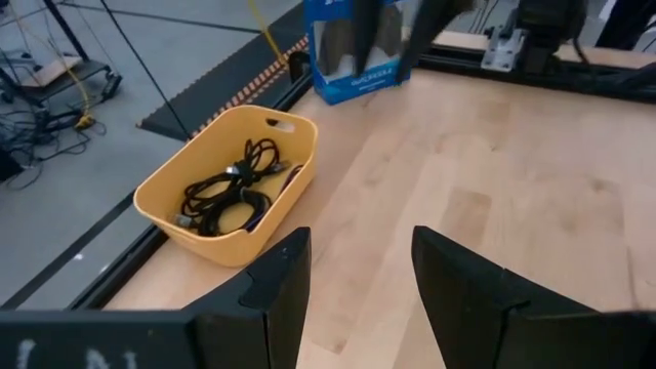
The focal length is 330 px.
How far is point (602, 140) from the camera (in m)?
0.47
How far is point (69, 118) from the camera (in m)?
2.19
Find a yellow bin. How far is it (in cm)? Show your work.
Pixel: (210, 153)
Endpoints: (189, 143), (286, 212)
Size in pixels = √((286 - 189)² + (212 - 143)²) = 119 px
Physical size ≈ 14.9 cm
Distance = focal length × physical size / size in pixels = 330 × 14.9 / 119 = 41.3 cm
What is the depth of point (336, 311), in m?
0.34
